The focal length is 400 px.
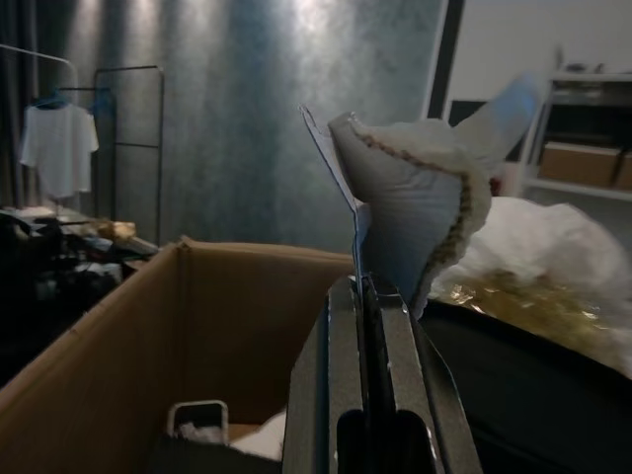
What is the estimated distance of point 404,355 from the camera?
7.2 centimetres

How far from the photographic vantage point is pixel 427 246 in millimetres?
111

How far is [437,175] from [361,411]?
0.07 m

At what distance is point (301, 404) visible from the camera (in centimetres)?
6.7

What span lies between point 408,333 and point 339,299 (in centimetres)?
1.9

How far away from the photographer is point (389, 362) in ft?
0.23

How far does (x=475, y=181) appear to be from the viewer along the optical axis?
0.340 ft

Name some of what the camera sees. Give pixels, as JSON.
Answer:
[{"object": "pale blue-white wrapper", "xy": [406, 212]}]

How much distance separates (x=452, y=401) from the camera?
6.7cm

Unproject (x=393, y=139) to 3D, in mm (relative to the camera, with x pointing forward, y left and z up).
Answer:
(115, -21, 28)

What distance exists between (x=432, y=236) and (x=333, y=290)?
0.03 meters

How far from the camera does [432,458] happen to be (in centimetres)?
6.3

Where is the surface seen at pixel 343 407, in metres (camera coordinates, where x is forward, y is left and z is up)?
(0.064, -0.003, -0.027)

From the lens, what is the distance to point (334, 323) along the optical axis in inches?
3.16
